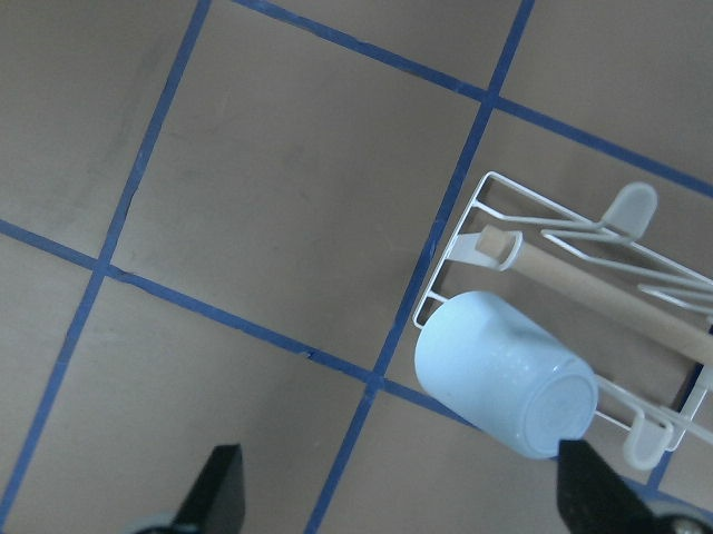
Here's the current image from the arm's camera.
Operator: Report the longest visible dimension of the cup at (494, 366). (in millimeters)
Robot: About 104 millimeters.
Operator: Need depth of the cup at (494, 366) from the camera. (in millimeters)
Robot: That's 273 millimeters.
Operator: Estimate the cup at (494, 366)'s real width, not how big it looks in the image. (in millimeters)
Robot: My estimate is 65 millimeters.
